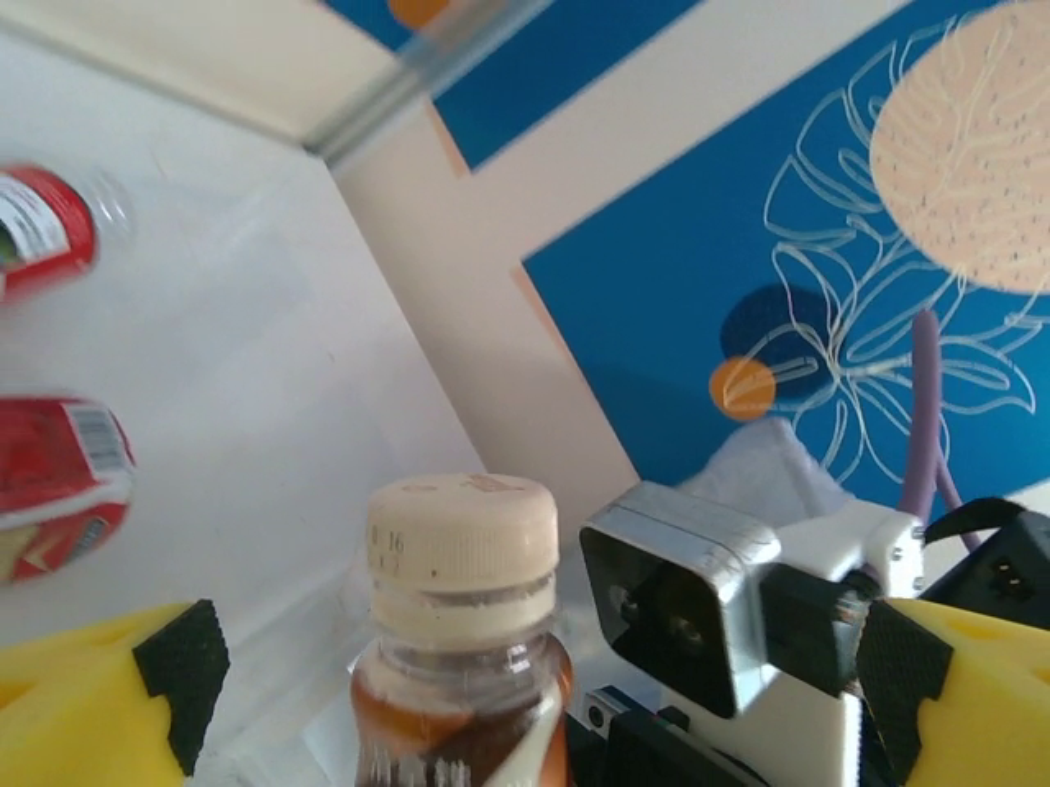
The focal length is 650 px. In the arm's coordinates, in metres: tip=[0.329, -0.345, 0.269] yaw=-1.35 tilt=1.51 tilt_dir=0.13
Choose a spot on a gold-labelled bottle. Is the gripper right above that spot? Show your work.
Gold-labelled bottle: at (461, 689)
Going straight down, the gripper lands at: (493, 653)
Gap right in the image ≈ 0.001 m
Gap up in the image ≈ -0.004 m
Image right, in the arm's axes = (cos(yaw), sin(yaw)) = (cos(-1.35), sin(-1.35)) = (0.219, -0.976)
Image up, in the arm's axes = (-sin(yaw), cos(yaw)) = (0.976, 0.219)
Move = gap right · image right + gap up · image up = 0.001 · (0.219, -0.976) + (-0.004) · (0.976, 0.219) = (-0.004, -0.002) m
Goal = tip + move = (0.329, -0.345) + (-0.004, -0.002) = (0.325, -0.347) m
Distance to move = √((-0.004)² + (-0.002)²) = 0.004 m
Lined up (within 0.02 m)? 0.004 < 0.02, so yes
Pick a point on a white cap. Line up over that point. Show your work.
White cap: at (465, 532)
Going straight down, the gripper lands at: (493, 653)
Gap right in the image ≈ -0.015 m
Gap up in the image ≈ 0.009 m
Image right, in the arm's axes = (cos(yaw), sin(yaw)) = (cos(-1.35), sin(-1.35)) = (0.219, -0.976)
Image up, in the arm's axes = (-sin(yaw), cos(yaw)) = (0.976, 0.219)
Move = gap right · image right + gap up · image up = -0.015 · (0.219, -0.976) + 0.009 · (0.976, 0.219) = (0.005, 0.017) m
Goal = tip + move = (0.329, -0.345) + (0.005, 0.017) = (0.334, -0.328) m
Distance to move = √(0.005² + 0.017²) = 0.018 m
Already lined up (within 0.02 m)? 0.018 < 0.02, so yes
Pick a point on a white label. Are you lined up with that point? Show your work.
White label: at (35, 228)
Going straight down, the gripper lands at: (493, 653)
Gap right in the image ≈ -0.124 m
Gap up in the image ≈ 0.212 m
Image right, in the arm's axes = (cos(yaw), sin(yaw)) = (cos(-1.35), sin(-1.35)) = (0.219, -0.976)
Image up, in the arm's axes = (-sin(yaw), cos(yaw)) = (0.976, 0.219)
Move = gap right · image right + gap up · image up = -0.124 · (0.219, -0.976) + 0.212 · (0.976, 0.219) = (0.180, 0.167) m
Goal = tip + move = (0.329, -0.345) + (0.180, 0.167) = (0.509, -0.178) m
Distance to move = √(0.180² + 0.167²) = 0.246 m
Lined up (within 0.02 m)? 0.246 ≥ 0.02, so no
